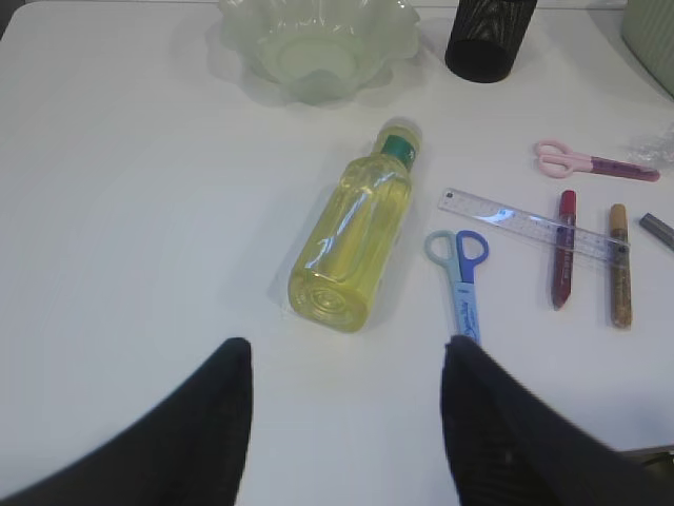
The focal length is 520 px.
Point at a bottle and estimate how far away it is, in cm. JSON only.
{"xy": [338, 269], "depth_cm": 35.3}
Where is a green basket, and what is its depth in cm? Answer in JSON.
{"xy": [649, 18], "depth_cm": 60.4}
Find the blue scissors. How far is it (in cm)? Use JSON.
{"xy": [459, 268], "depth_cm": 42.6}
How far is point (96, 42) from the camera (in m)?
0.588
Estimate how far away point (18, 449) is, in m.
0.323
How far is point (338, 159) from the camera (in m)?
0.501
